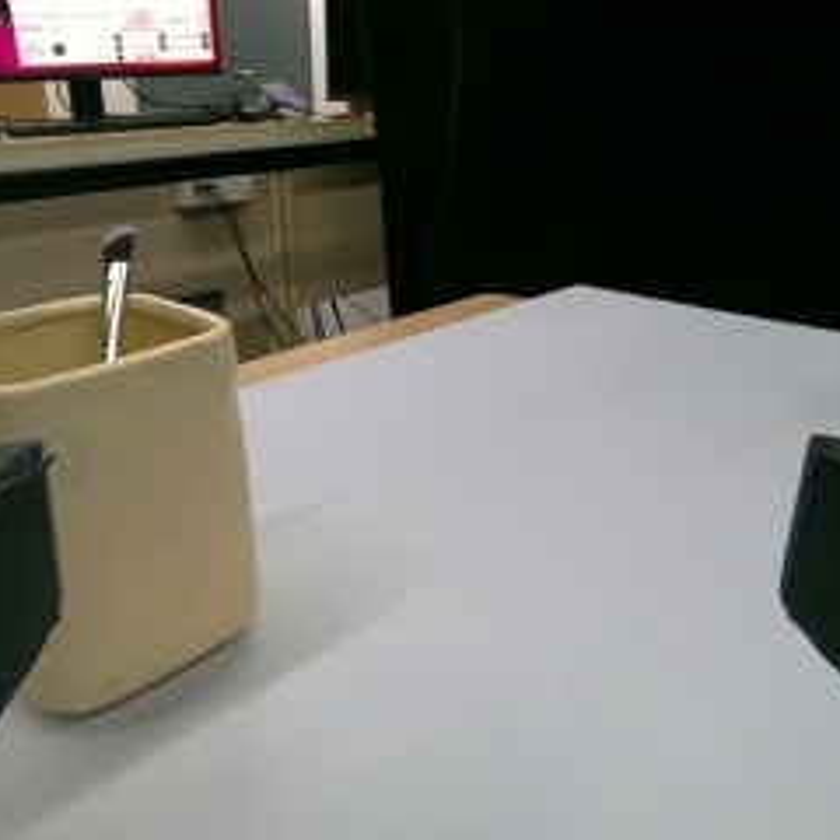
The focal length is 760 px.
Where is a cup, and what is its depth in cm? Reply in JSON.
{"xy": [96, 488], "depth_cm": 20.5}
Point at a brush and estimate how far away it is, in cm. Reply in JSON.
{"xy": [117, 292], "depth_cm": 26.4}
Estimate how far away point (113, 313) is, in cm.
26.1
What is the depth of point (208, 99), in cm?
191.4
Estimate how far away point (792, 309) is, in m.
1.120
